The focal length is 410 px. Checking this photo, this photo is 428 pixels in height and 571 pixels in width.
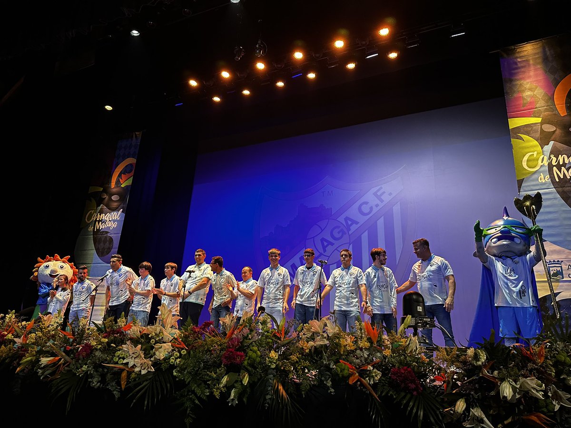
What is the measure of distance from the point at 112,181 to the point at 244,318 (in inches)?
351

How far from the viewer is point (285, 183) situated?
9.11m

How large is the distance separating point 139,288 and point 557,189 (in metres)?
6.84

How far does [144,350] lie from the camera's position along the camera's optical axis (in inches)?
84.7

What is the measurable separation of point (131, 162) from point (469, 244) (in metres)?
7.75

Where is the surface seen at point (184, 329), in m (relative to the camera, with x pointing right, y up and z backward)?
(-0.56, -0.64, -2.25)

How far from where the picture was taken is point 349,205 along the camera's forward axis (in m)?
8.24

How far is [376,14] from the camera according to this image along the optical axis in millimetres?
6879

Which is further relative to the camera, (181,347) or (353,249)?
(353,249)

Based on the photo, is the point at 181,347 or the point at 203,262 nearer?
the point at 181,347

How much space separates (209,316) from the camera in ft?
29.8

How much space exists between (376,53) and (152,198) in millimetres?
5839

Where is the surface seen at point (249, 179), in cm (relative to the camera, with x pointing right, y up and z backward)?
(-84, 82, -957)

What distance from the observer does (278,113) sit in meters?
9.52

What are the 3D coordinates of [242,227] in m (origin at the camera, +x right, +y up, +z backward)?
(-0.97, -0.30, -9.23)

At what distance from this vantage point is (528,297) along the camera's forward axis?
16.8 feet

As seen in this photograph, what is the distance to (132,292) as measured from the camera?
279 inches

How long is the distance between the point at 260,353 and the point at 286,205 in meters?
6.92

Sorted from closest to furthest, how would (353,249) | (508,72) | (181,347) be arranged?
(181,347), (508,72), (353,249)

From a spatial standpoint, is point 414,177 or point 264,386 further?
point 414,177

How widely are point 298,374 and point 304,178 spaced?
715cm

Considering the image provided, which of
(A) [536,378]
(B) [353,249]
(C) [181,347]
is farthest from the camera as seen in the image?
(B) [353,249]

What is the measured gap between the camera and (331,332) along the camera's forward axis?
81.4 inches
